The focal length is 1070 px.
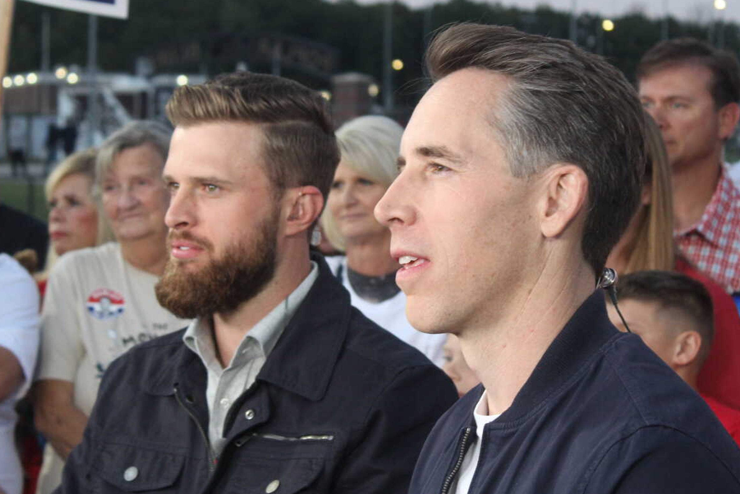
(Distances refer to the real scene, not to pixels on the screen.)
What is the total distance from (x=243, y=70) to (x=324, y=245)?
8.35 ft

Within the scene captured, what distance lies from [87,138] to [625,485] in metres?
51.3

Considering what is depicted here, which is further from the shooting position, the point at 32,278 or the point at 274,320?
the point at 32,278

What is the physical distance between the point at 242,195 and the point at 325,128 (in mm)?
357

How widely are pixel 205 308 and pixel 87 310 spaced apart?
1679 millimetres

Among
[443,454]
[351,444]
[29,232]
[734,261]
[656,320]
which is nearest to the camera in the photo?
[443,454]

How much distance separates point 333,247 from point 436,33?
143 inches

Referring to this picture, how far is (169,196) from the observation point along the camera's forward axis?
466cm

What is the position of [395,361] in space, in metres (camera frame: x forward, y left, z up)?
(2.70, -0.06, -0.29)

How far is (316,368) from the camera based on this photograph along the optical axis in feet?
8.82

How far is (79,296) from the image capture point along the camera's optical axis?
4.40m

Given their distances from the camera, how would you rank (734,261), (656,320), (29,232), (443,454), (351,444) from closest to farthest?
(443,454) < (351,444) < (656,320) < (734,261) < (29,232)

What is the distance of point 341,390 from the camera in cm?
265

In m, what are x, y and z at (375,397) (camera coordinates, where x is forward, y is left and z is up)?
(2.61, -0.01, -0.37)

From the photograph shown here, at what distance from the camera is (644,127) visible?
1.93 metres

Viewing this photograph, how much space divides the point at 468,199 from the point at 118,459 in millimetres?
1387

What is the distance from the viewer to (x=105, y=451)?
2790 millimetres

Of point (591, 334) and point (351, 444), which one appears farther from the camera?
point (351, 444)

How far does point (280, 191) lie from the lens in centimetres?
295

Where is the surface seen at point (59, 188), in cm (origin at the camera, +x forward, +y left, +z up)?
(610, 179, 34)

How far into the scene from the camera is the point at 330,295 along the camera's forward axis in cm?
290

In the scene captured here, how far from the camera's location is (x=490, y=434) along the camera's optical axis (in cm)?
179

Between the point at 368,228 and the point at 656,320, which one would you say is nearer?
the point at 656,320
